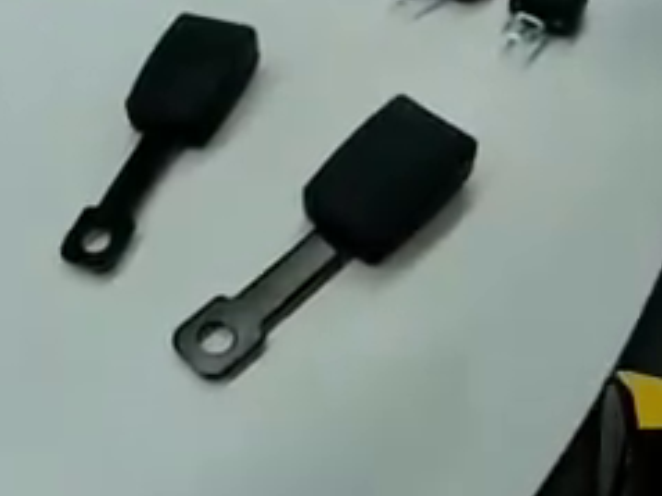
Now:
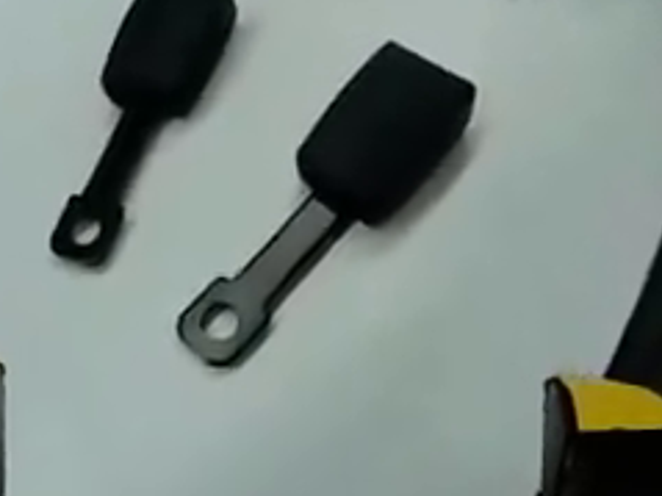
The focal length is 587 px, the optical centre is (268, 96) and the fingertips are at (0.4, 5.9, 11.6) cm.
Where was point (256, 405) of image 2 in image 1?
[249, 420]
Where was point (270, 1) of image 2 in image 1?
[292, 49]
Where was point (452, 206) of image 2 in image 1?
[449, 250]
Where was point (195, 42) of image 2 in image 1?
[217, 80]
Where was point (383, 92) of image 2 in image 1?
[390, 141]
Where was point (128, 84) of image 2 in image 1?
[150, 112]
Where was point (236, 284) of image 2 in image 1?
[235, 304]
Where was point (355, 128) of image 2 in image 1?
[361, 172]
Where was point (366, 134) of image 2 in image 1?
[370, 178]
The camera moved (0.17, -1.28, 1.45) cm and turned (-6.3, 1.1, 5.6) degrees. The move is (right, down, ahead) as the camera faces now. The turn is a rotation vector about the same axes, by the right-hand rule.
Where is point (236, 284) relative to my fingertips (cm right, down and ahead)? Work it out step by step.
Match in image 1: (235, 304)
Lens distortion: small
Without the rotation = (235, 304) rotated by (6.3, -1.1, -5.6) degrees = (242, 237)
Disparity in y = 237 - 284 = -47 px
Pixels from centre = 237 - 96 = 141 px
Depth = (focal length * move down - pixels from centre * move ahead) / disparity = (587 * (-1.28) - 141 * 1.45) / (-47) = (-751.36 - 204.45) / (-47) = -955.81 / (-47) = 20.3 cm
Right of the camera: about -1.1 cm
Down from the camera: about 6.7 cm
Offset = (right, down, depth) - fingertips = (-1.1, 6.7, 20.3) - (0.4, 5.9, 11.6) = (-1.5, 0.8, 8.7) cm
Would closing now pinch that exact spot? no
